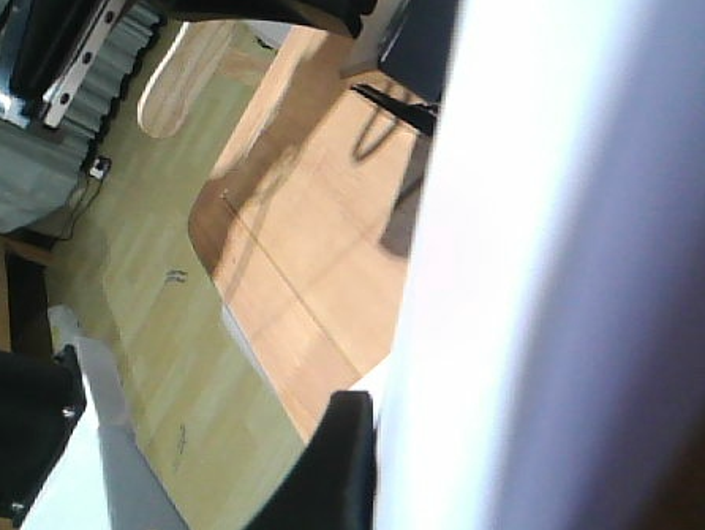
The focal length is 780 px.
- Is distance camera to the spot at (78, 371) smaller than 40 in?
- Yes.
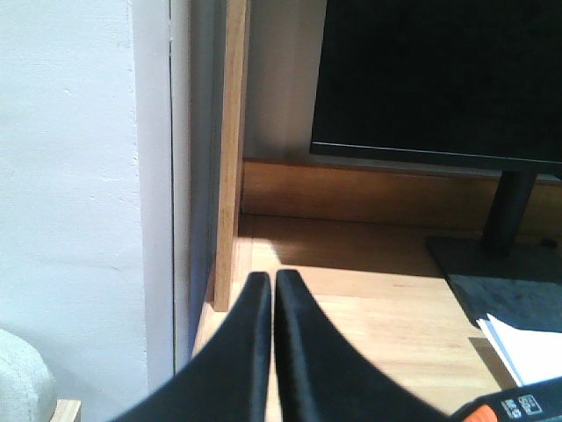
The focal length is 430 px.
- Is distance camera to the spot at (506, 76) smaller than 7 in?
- No.
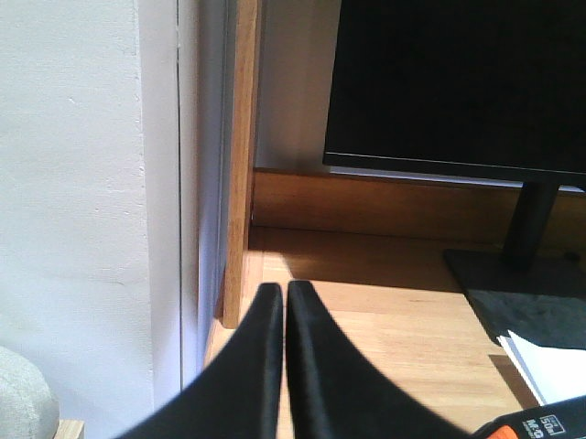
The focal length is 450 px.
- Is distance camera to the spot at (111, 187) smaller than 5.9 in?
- No.
